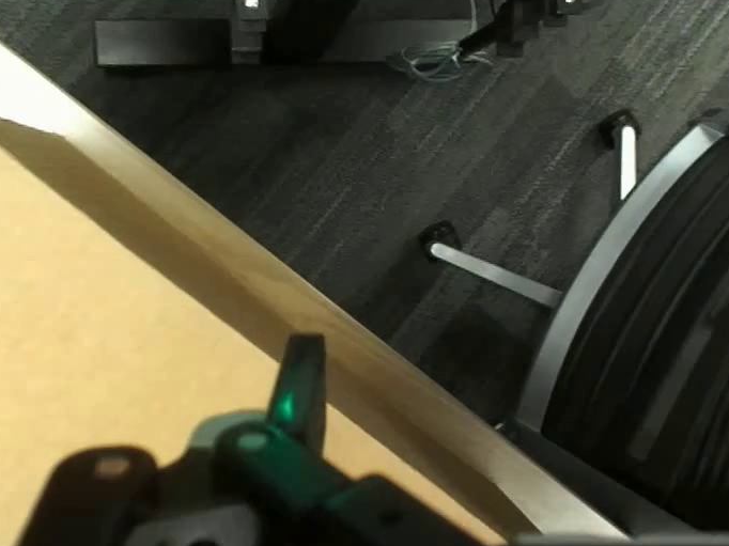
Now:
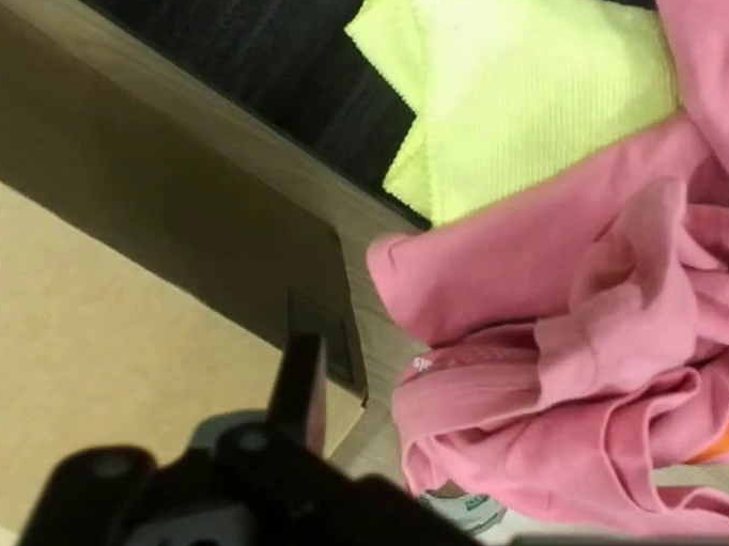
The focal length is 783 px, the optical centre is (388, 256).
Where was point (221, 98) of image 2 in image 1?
[416, 369]
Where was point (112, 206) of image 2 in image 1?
[453, 486]
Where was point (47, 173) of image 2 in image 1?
[417, 458]
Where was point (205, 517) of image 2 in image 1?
on the gripper
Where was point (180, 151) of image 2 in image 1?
[405, 420]
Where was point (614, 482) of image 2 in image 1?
out of view
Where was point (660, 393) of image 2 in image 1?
out of view
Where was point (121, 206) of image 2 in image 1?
[455, 485]
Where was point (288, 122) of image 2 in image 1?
hidden
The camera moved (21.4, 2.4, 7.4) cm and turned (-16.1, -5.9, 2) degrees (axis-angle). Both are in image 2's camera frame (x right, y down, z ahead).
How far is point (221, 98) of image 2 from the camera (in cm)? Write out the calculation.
Match in image 1: (416, 369)
Lens distortion: small
With the camera's turn undone = (416, 369) rotated by (16.1, 5.9, -2) degrees = (498, 145)
Disparity in x = 498 - 221 = 277 px
Pixels from centre = 498 - 388 = 110 px
Depth = (focal length * move right - pixels from centre * move ahead) / disparity = (783 * 21.4 - 110 * 7.4) / 277 = (16756.2 - 814) / 277 = 15942.2 / 277 = 57.6 cm
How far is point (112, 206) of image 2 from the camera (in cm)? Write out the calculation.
Match in image 1: (453, 486)
Lens distortion: small
With the camera's turn undone = (453, 486) rotated by (16.1, 5.9, -2) degrees = (535, 257)
Disparity in x = 535 - 112 = 423 px
Pixels from centre = 535 - 388 = 147 px
Depth = (focal length * move right - pixels from centre * move ahead) / disparity = (783 * 21.4 - 147 * 7.4) / 423 = (16756.2 - 1087.8) / 423 = 15668.4 / 423 = 37.0 cm
